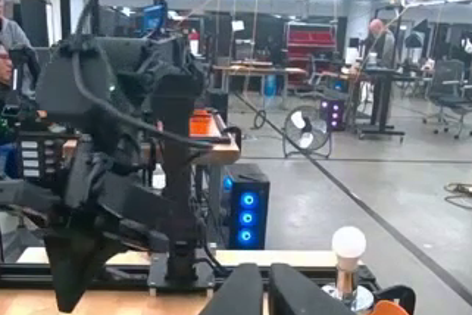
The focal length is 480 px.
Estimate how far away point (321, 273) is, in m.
0.977
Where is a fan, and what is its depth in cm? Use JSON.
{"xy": [305, 127], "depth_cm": 546.3}
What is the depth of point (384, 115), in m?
5.650
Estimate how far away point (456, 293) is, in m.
2.779
